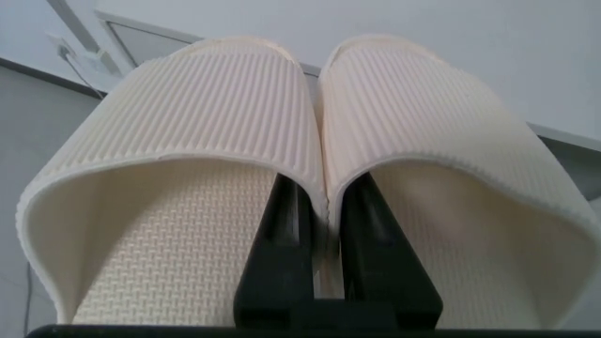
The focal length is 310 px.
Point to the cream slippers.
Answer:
(318, 122)

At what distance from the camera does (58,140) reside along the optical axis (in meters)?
1.056
